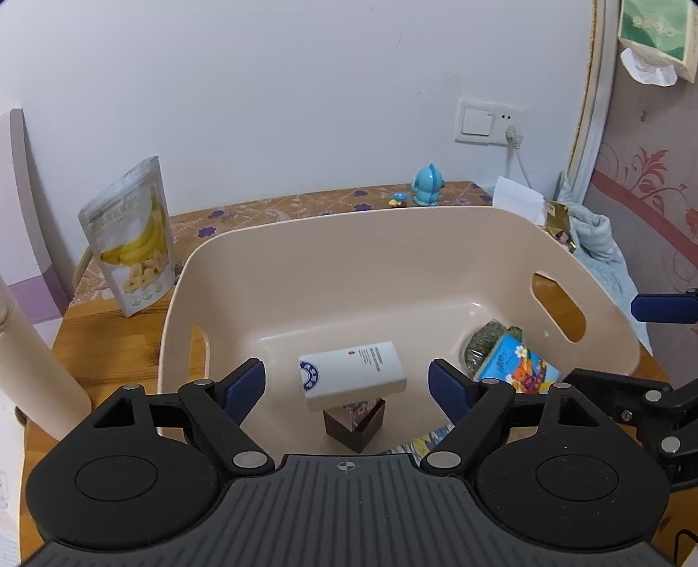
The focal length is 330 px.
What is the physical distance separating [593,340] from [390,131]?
0.467 meters

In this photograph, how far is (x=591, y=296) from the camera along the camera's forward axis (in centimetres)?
20.7

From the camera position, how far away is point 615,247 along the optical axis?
0.566 meters

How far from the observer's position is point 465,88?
50.5cm

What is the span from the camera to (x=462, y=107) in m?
0.530

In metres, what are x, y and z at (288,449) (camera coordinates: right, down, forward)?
(-0.047, 0.128, 0.227)

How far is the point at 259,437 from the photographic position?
0.232m

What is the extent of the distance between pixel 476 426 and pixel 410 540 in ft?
0.130

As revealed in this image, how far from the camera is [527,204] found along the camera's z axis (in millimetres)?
411

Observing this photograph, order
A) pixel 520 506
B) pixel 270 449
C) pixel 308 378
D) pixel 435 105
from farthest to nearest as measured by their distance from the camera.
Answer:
pixel 435 105, pixel 270 449, pixel 308 378, pixel 520 506

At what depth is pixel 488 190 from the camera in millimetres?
648

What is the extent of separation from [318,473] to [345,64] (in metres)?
0.537

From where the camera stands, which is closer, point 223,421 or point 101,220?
point 223,421

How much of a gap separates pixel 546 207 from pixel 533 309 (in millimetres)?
212

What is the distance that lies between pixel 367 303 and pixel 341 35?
41.0 centimetres

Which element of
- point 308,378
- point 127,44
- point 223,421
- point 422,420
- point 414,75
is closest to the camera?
point 223,421

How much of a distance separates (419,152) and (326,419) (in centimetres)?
51.3

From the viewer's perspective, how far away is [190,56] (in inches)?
13.97

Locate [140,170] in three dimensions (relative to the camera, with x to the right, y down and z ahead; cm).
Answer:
(-22.4, -12.2, 28.7)

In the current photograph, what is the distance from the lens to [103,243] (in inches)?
10.34

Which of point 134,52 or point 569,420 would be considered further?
point 134,52

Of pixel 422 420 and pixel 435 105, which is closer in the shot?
pixel 422 420

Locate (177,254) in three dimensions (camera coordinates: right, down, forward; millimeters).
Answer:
(-241, -41, 417)
